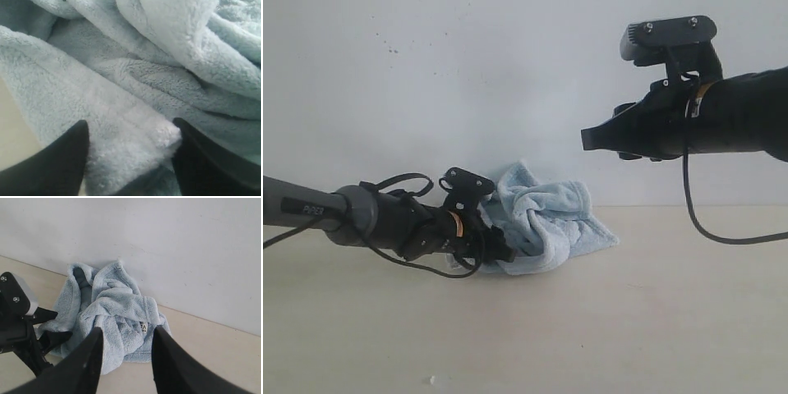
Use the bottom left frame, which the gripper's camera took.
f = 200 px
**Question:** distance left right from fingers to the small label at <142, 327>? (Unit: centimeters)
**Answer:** Should be 3.1 cm to the right.

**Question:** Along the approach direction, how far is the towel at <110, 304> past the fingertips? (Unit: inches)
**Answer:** Around 9.1 in forward.

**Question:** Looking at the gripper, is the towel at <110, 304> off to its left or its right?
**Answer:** Should be left.

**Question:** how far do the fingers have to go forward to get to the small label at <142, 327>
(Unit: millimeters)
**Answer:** 263 mm ahead.

